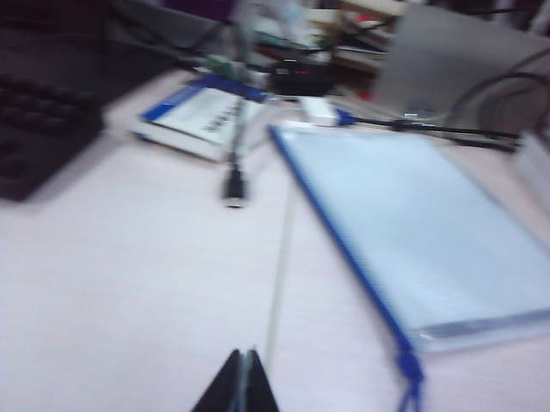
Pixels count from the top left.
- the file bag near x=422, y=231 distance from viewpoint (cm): 38
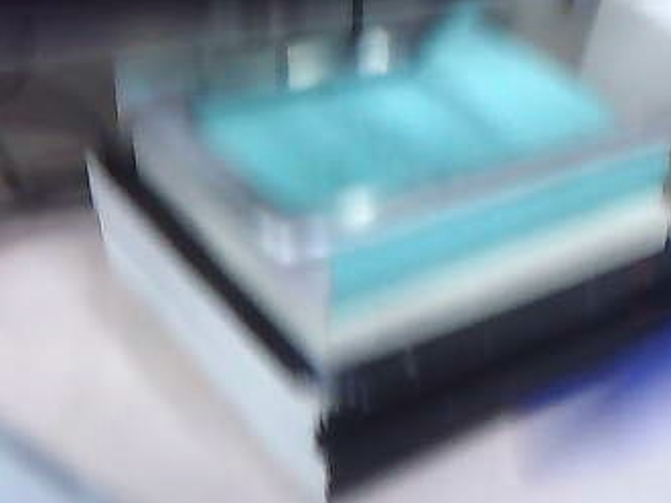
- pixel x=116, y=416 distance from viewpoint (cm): 43
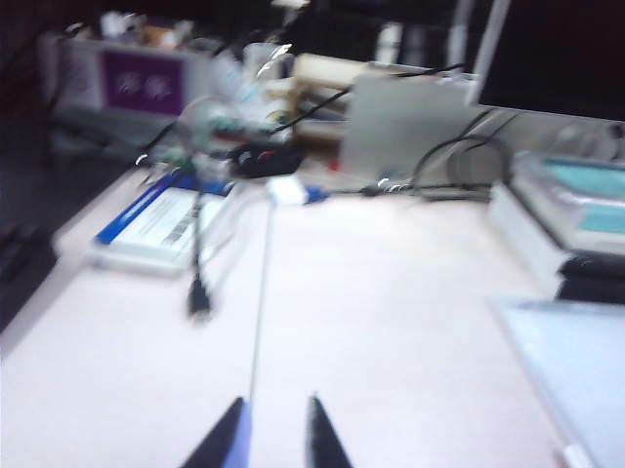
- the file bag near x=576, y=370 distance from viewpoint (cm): 40
